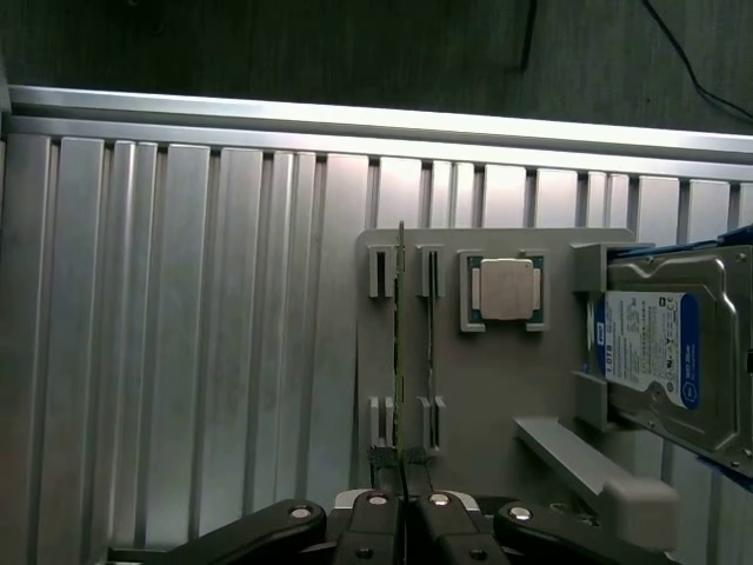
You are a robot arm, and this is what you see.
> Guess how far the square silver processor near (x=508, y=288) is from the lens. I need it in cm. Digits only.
32.5
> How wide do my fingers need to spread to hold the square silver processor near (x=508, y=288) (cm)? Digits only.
4.3
